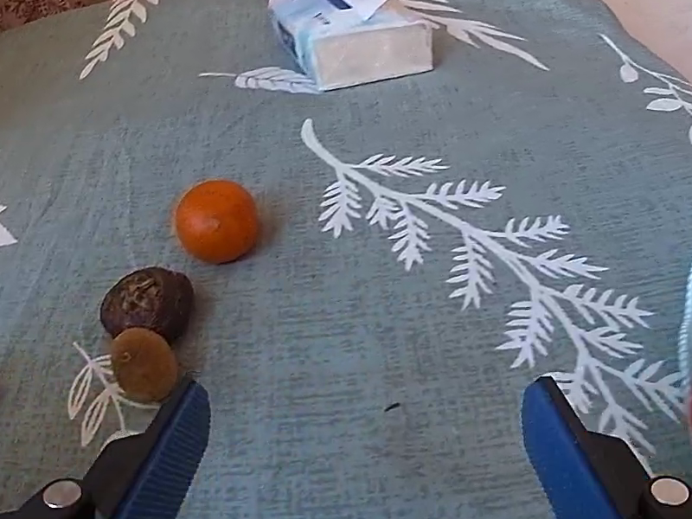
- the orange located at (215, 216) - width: 4.0 cm.
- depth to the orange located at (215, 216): 23.0 cm.
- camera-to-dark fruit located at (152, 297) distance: 20.3 cm.
